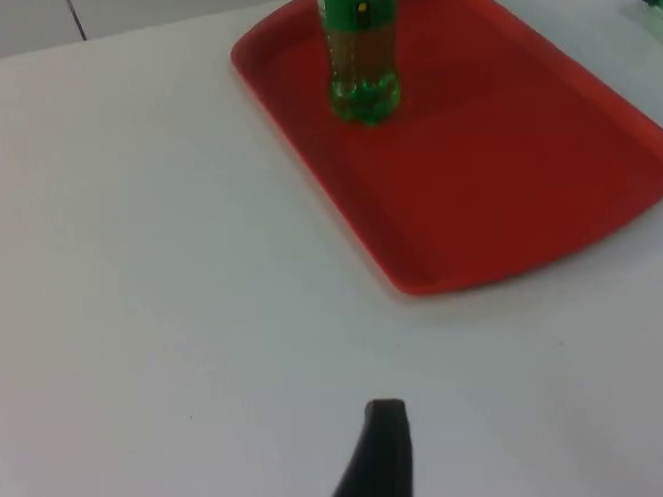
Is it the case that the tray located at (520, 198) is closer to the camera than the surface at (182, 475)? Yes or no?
no

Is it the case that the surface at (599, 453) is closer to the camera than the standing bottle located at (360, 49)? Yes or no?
yes

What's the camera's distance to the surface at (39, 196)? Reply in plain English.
The estimated depth of the surface at (39, 196) from the camera is 57.0 cm.

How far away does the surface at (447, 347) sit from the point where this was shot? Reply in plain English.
The camera sees the surface at (447, 347) at a depth of 45.2 cm.

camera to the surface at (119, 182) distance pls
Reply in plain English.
The camera sees the surface at (119, 182) at a depth of 57.3 cm.

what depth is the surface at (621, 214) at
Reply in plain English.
The range from the camera to the surface at (621, 214) is 49.5 cm.

